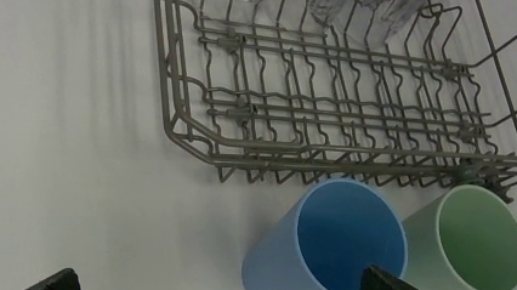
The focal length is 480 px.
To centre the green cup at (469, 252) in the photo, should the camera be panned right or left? right
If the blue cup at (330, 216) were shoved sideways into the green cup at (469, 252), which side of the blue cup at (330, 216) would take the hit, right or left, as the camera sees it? right
